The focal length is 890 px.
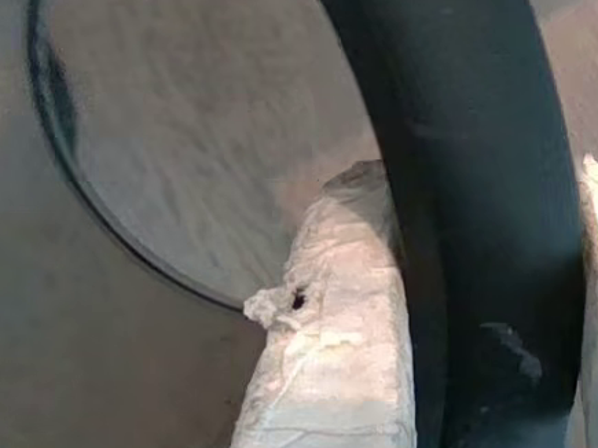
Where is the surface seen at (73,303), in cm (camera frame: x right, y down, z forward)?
(-19.2, 6.9, 79.2)

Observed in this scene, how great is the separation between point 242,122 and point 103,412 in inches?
11.55

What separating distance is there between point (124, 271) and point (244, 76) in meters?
0.199

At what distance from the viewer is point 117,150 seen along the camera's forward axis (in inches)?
29.57

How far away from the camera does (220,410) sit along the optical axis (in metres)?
0.808

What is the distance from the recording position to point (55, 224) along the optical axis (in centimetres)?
77.2

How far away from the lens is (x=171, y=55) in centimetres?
73.6

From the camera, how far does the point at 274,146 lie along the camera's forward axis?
0.765 meters

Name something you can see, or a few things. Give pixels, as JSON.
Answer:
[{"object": "steel bin", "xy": [474, 18]}]

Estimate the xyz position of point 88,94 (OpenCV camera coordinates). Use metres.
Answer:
(-0.166, -0.103, 0.737)

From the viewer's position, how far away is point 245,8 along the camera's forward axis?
0.735m

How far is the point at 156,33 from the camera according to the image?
2.396ft

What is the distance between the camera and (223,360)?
0.826 meters
